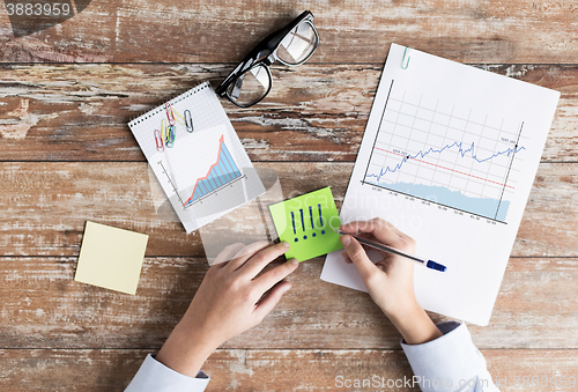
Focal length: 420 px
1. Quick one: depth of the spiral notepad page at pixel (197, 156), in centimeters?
Close to 50.4cm.
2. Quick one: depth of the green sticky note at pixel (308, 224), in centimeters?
Close to 51.4cm.
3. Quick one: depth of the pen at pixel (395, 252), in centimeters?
Close to 47.9cm.
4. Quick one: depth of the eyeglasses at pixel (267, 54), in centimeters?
Close to 48.5cm.
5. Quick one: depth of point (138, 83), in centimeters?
Close to 50.5cm.
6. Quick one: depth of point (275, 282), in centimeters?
Close to 49.4cm.
